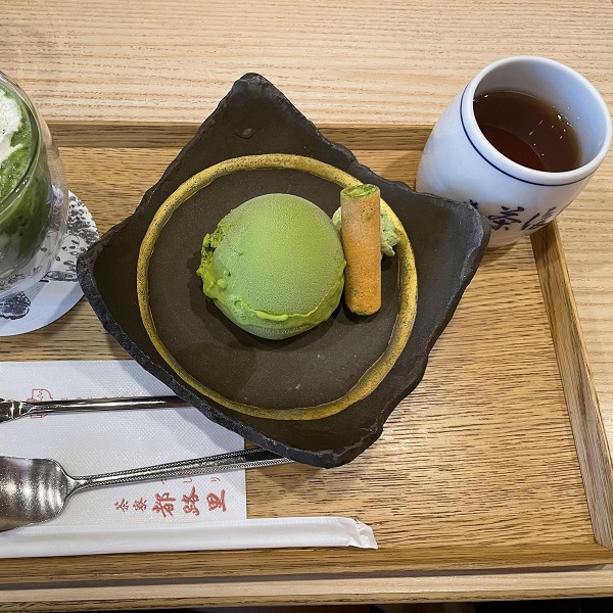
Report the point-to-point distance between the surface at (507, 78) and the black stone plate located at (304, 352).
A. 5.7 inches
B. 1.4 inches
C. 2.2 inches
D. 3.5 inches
A
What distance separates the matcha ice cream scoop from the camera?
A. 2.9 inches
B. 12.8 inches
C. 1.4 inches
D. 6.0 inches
B
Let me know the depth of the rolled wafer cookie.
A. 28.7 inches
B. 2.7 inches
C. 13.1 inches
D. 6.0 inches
C
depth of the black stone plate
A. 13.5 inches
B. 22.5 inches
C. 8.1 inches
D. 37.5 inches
A
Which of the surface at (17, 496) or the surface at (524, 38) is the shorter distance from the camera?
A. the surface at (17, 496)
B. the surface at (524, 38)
A
